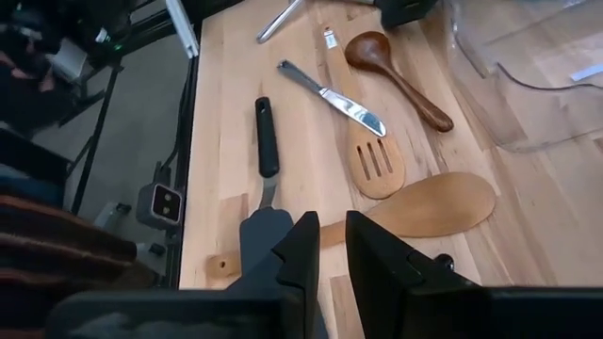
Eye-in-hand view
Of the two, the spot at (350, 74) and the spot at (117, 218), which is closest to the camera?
The spot at (350, 74)
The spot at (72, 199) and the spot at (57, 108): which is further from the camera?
The spot at (57, 108)
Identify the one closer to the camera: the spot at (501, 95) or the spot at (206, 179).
The spot at (501, 95)
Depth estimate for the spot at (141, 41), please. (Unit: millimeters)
Around 657 millimetres
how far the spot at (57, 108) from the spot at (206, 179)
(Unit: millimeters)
Around 2758 millimetres
